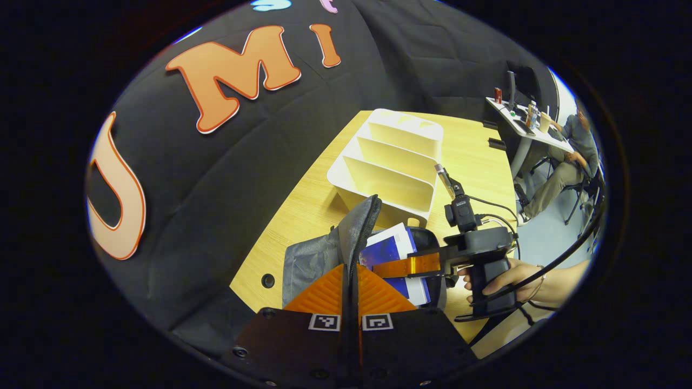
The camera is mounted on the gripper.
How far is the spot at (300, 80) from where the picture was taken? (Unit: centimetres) 45.7 cm.
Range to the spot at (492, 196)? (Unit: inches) 16.2 in.
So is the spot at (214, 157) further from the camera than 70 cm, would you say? No.
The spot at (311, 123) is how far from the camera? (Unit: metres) 0.621 m.
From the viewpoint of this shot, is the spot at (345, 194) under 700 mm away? Yes.
